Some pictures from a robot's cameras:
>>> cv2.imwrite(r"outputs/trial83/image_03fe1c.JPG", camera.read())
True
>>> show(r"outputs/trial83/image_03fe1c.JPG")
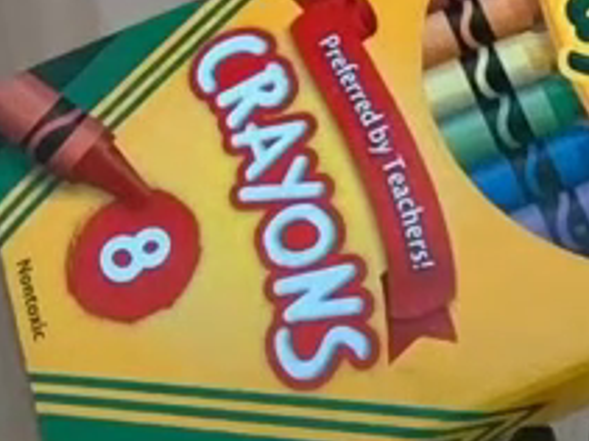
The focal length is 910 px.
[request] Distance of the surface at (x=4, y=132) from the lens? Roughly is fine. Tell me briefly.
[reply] 14 cm.
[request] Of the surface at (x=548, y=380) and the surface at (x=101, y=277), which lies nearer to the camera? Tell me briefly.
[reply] The surface at (x=548, y=380) is in front.
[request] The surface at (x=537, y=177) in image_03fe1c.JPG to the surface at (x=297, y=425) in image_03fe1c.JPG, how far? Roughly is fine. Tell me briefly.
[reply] Somewhere around 4 cm.
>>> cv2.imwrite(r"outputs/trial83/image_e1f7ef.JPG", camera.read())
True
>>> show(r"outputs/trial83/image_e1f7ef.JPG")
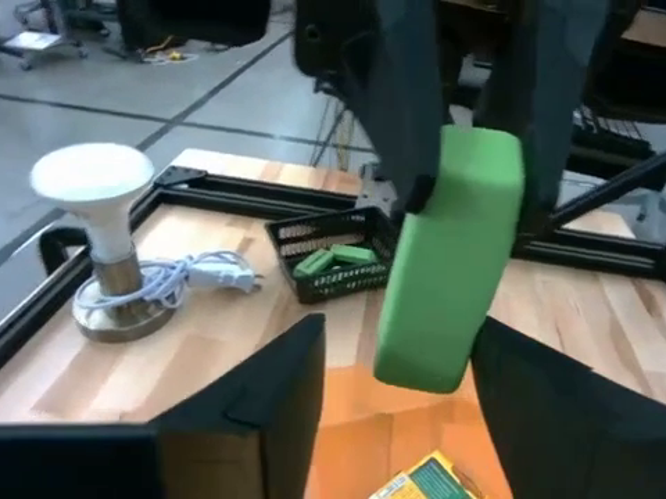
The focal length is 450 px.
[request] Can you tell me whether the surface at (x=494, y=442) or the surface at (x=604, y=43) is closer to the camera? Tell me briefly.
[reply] The closer one is the surface at (x=494, y=442).
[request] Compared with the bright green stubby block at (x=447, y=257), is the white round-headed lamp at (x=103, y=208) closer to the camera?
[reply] Nope
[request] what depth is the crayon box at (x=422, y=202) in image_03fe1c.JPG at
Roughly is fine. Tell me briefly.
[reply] Roughly 11 cm.
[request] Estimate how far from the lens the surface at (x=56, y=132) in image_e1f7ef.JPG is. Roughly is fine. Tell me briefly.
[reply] That's 280 cm.
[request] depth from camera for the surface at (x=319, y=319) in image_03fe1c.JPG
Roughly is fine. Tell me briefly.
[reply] Roughly 11 cm.
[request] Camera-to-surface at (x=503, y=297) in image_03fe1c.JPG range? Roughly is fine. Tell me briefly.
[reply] Its depth is about 10 cm.
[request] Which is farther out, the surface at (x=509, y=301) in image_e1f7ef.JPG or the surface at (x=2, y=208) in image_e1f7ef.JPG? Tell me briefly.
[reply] The surface at (x=2, y=208) in image_e1f7ef.JPG is farther.
